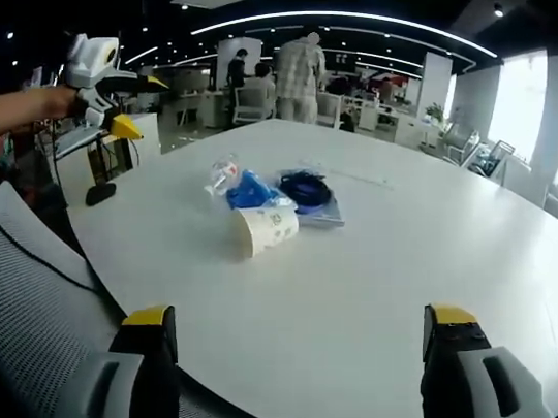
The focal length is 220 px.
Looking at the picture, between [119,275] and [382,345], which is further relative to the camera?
[119,275]

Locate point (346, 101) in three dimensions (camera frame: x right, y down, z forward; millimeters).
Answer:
(948, -1569, 2786)

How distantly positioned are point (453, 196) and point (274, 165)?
0.564 meters

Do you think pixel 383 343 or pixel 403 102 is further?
pixel 403 102

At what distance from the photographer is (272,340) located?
204 mm

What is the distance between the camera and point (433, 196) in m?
0.509

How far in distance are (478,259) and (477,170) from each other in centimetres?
203.6

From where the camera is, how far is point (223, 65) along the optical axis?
16.066 ft

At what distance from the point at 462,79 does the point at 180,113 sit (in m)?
7.048

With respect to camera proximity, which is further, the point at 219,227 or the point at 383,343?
the point at 219,227

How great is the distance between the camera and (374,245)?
0.339m

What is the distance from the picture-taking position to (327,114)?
2.490 m

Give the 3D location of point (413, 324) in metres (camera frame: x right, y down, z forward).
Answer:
(0.167, 0.146, 0.207)

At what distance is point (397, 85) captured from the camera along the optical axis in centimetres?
436.6

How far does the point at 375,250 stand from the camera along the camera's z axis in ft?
1.078

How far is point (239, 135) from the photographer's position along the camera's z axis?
0.887m

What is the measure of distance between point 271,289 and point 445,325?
0.723ft

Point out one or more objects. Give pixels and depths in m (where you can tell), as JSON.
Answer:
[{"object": "white tabletop", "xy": [377, 281], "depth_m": 0.274}, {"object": "mesh-backed chair", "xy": [26, 302]}]
